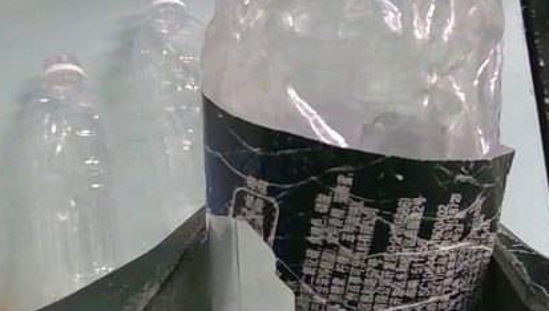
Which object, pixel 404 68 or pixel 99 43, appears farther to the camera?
pixel 99 43

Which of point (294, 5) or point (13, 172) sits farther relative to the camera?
point (13, 172)

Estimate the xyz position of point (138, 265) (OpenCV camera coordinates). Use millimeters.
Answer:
(-23, 19, 106)

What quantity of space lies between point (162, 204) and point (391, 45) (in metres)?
0.383

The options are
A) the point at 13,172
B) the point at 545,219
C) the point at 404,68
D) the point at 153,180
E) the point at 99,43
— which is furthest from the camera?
the point at 99,43

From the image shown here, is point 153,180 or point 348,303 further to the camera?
point 153,180

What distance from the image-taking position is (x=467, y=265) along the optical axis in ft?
0.303

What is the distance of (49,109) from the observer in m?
0.504

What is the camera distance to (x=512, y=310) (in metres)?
0.088

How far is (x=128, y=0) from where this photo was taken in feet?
1.744

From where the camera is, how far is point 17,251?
1.509 feet

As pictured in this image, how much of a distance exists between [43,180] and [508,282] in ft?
1.461

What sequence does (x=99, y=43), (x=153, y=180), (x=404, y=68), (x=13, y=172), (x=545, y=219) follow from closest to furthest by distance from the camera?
(x=404, y=68) < (x=545, y=219) < (x=153, y=180) < (x=13, y=172) < (x=99, y=43)

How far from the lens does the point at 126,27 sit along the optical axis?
1.708ft

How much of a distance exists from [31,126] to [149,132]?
0.340 feet

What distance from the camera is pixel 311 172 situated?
8.3 centimetres

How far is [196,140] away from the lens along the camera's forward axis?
0.461 m

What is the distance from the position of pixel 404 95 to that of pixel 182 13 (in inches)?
17.98

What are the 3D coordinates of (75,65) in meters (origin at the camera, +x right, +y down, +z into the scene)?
(-0.166, -0.076, 0.510)

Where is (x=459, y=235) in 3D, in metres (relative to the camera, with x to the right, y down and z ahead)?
(0.030, 0.013, 0.089)

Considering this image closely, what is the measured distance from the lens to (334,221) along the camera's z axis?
0.084 meters

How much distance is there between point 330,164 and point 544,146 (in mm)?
369

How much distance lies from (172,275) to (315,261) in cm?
2.7
